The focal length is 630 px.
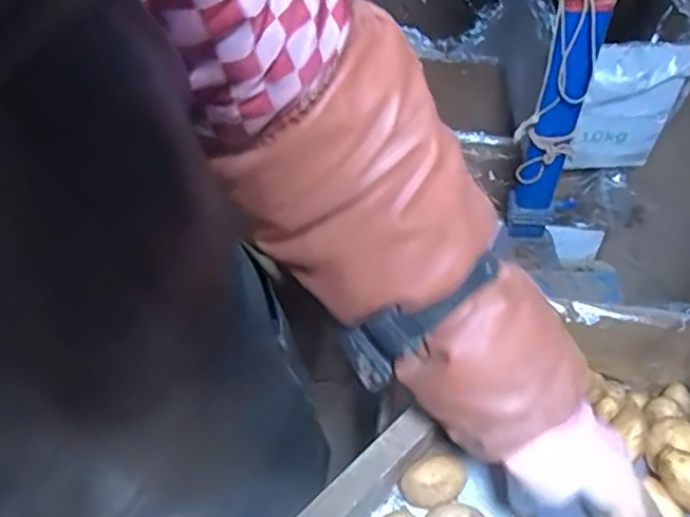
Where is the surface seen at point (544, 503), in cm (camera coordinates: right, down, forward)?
(12.5, 15.4, 37.6)

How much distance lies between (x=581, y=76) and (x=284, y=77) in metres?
0.61

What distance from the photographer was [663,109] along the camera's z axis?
109.3cm

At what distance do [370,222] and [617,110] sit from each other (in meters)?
0.90

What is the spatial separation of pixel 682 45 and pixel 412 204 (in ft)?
2.95

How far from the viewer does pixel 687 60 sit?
1.00 metres

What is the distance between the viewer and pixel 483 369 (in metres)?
0.37

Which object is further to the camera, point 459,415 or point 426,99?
point 459,415

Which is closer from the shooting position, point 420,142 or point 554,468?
point 420,142

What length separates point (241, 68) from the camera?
25.5 centimetres

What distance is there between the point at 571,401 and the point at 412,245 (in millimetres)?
142

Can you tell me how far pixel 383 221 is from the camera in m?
0.34

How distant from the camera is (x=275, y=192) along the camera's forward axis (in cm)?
32.8

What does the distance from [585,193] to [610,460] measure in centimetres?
94.7

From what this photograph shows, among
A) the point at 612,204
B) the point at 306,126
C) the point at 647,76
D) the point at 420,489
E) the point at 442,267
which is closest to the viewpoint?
the point at 306,126

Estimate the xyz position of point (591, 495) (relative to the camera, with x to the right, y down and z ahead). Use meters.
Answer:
(0.155, 0.149, 0.373)

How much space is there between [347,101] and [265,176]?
5.6 centimetres

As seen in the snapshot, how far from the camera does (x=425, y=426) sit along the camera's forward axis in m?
0.48

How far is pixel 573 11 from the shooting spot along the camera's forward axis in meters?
0.70

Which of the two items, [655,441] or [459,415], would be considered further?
[655,441]

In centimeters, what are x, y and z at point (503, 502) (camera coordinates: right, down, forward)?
(12.9, 19.9, 49.1)

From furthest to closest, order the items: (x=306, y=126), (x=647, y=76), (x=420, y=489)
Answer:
(x=647, y=76) > (x=420, y=489) > (x=306, y=126)

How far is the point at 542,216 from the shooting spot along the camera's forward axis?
1.05 metres
